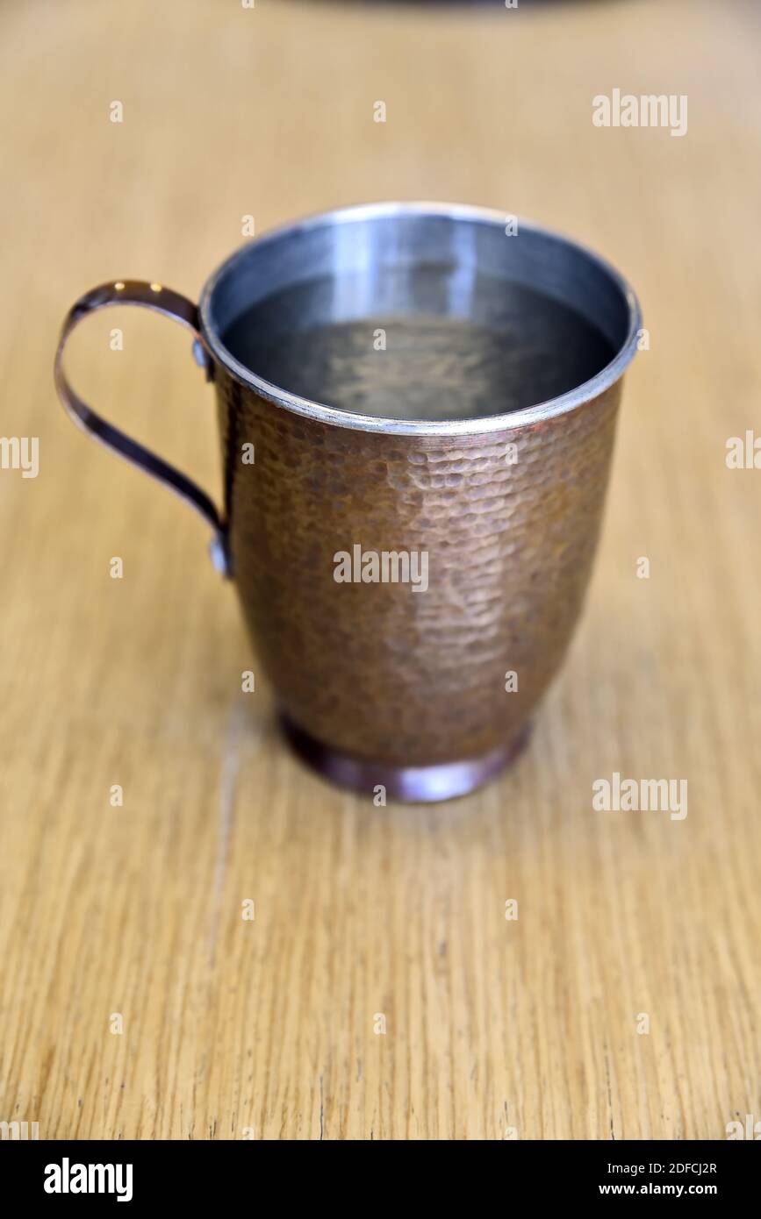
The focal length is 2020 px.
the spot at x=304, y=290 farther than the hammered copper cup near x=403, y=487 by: 6.4 centimeters.
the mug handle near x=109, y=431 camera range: 42.0 centimeters.
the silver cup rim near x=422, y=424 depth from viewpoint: 37.2 centimeters.
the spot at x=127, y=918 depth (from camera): 41.6 centimeters.
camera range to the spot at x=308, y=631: 41.2 centimeters.
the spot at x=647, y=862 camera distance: 43.1 centimeters.
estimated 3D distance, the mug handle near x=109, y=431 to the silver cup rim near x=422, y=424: 8.1 centimeters.
